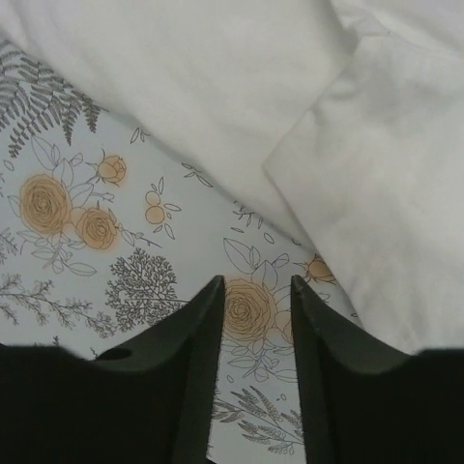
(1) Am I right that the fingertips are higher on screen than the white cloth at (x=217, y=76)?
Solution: No.
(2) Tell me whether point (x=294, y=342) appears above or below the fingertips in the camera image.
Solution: In the camera image, point (x=294, y=342) is below the fingertips.
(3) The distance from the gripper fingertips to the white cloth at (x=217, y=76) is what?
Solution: I'd put it at 12.3 centimeters.
